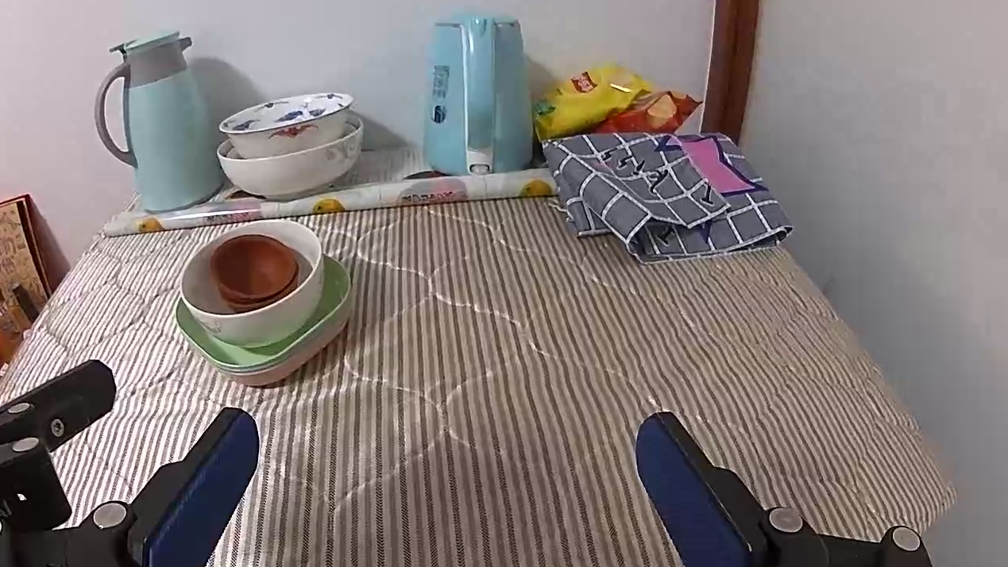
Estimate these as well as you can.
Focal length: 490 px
<question>Give a pixel on a white bowl, and its distance along the optical axis in mm.</question>
<answer>272,314, 333 mm</answer>
<question>Can you see the blue thermos jug?</question>
<answer>Yes</answer>
<question>what is distance of the checked cloth to the camera</question>
<answer>The estimated depth of the checked cloth from the camera is 512 mm.</answer>
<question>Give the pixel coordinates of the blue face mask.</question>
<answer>I can't spot any blue face mask.</answer>
<question>Is a blue kettle in the frame?</question>
<answer>Yes</answer>
